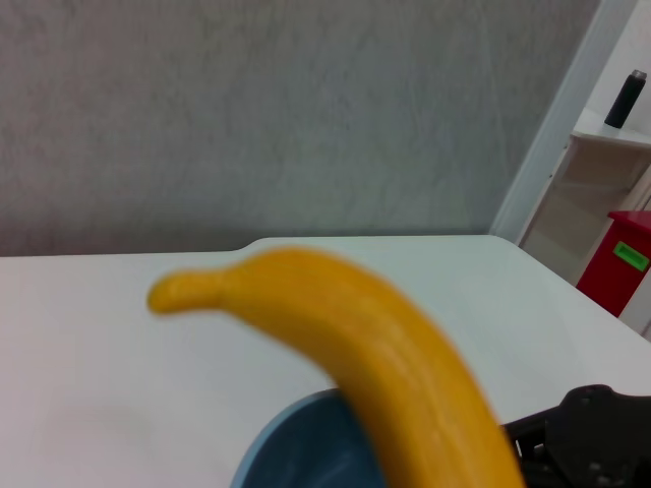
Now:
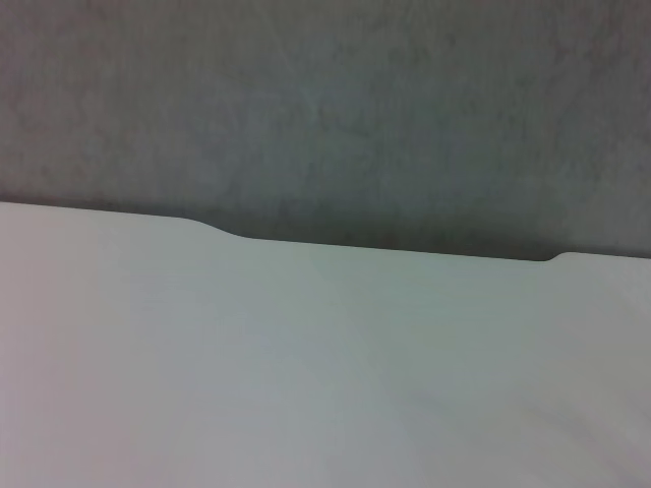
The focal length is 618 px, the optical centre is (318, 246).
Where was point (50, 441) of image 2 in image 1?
out of view
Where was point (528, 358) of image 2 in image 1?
[184, 363]
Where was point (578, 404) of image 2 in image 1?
[231, 406]
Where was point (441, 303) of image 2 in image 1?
[89, 314]
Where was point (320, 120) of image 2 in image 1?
out of view
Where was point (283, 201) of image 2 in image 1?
out of view
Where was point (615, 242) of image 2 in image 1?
[314, 222]
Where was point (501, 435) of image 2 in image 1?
[124, 465]
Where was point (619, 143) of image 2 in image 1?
[295, 122]
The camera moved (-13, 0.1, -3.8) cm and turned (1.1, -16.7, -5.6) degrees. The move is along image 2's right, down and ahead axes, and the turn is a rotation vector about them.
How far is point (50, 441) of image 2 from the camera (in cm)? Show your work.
Match in image 1: out of view, so can't triangulate
Depth by eye: about 30.8 cm
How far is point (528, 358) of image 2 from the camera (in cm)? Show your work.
Match in image 1: (184, 363)
Lens distortion: small
Without the rotation = (184, 363) rotated by (-1.1, 16.7, 5.6) degrees = (355, 368)
Parallax in x = 355 - 528 = -173 px
Pixels from centre = 355 - 318 = 37 px
Depth = (focal length * move right - pixels from centre * move ahead) / parallax = (618 * (-13) - 37 * (-3.8)) / (-173) = (-8034 - (-140.6)) / (-173) = -7893.4 / (-173) = 45.6 cm
